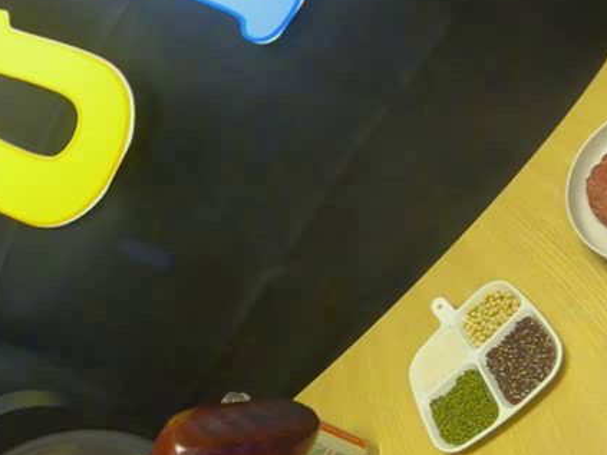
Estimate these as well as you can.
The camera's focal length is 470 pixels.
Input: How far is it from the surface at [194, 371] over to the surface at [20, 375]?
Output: Approximately 343 mm.
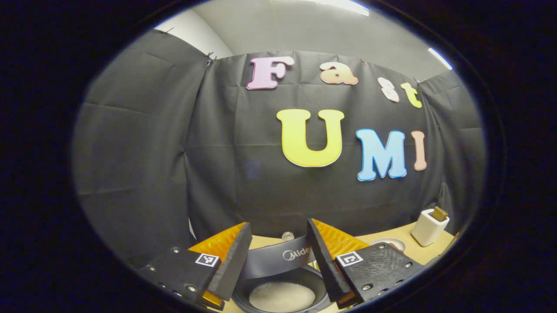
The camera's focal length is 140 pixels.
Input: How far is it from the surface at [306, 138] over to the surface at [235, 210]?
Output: Approximately 569 mm.
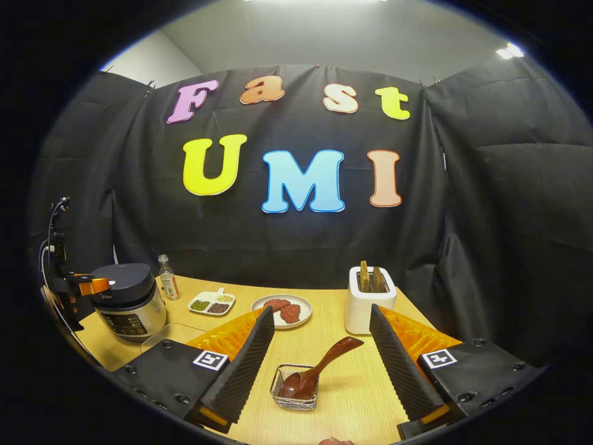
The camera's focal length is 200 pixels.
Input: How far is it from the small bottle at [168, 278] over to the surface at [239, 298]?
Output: Approximately 295 mm.
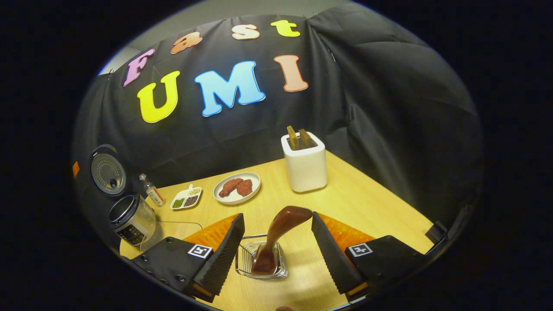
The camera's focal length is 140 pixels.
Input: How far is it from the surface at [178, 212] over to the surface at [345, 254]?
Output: Approximately 617 mm.
